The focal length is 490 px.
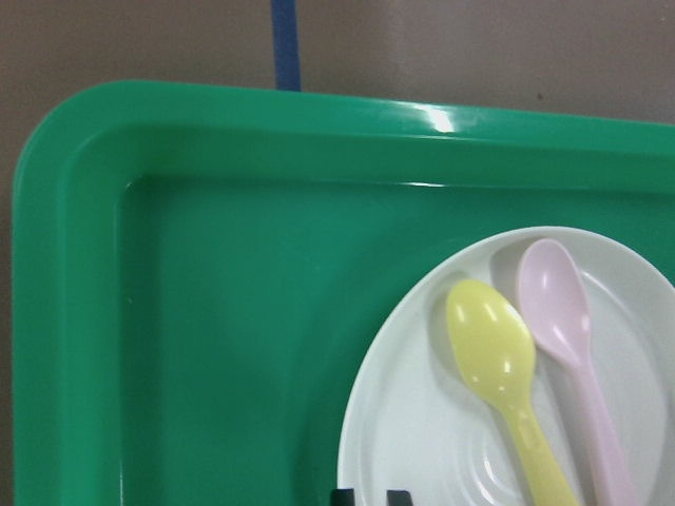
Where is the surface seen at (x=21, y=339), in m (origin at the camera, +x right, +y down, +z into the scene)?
(-0.091, 0.024, 0.140)

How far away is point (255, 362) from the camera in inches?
7.40

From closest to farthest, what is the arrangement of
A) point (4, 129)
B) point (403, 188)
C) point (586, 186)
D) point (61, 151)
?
point (61, 151) < point (4, 129) < point (403, 188) < point (586, 186)

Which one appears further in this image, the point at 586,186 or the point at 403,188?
the point at 586,186

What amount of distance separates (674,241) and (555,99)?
3.79 inches

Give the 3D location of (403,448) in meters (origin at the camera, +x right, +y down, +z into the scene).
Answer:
(0.025, 0.075, 0.189)

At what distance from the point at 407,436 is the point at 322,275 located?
2.79 inches

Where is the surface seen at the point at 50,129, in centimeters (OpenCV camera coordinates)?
(-8.5, -3.7, 14.5)

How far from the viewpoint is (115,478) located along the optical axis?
170mm

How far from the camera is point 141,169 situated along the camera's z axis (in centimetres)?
17.3

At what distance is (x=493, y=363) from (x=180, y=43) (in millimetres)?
171

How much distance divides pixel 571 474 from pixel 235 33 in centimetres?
22.6

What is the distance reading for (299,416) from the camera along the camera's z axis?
0.191 metres

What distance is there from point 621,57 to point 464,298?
161mm

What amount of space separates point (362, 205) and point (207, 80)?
0.078m

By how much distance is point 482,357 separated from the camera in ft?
0.617

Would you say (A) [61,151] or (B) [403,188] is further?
(B) [403,188]

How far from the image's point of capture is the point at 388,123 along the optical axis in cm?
17.2

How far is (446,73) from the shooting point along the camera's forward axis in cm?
21.9

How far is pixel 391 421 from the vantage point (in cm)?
18.9

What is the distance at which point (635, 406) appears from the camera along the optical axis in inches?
8.57

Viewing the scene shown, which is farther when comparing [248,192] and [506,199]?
[506,199]

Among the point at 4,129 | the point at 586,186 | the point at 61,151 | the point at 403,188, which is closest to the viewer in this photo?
the point at 61,151
